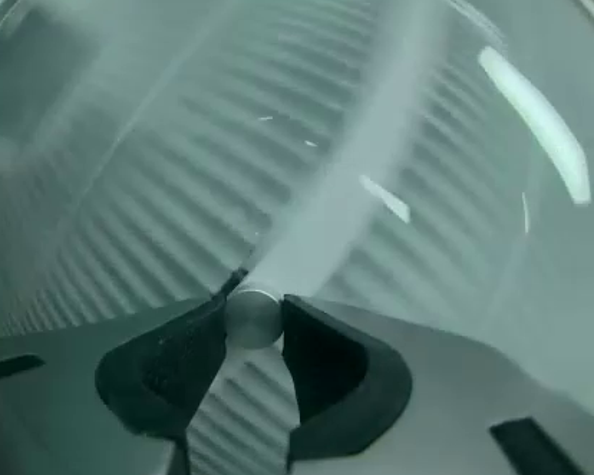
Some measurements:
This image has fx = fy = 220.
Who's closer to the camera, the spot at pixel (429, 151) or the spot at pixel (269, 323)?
the spot at pixel (269, 323)
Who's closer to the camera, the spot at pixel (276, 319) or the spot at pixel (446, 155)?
the spot at pixel (276, 319)
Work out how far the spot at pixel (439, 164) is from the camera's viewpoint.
roughly 0.159 meters
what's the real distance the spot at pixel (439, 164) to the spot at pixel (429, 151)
roughly 0.013 meters
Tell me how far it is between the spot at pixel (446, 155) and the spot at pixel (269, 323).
roughly 0.181 meters
